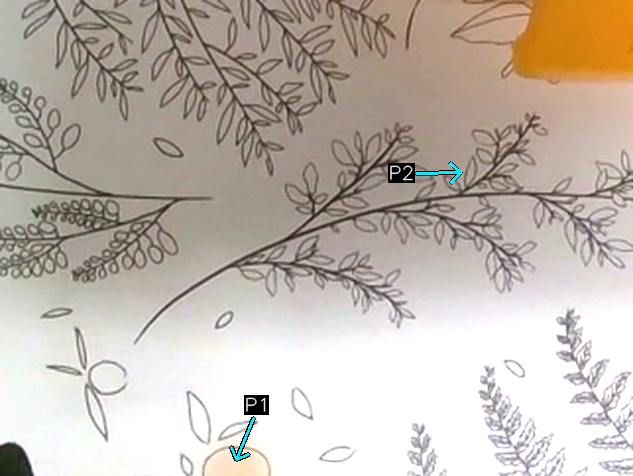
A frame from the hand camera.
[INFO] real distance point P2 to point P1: 7 centimetres
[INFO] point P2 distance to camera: 15 centimetres
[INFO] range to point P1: 15 centimetres
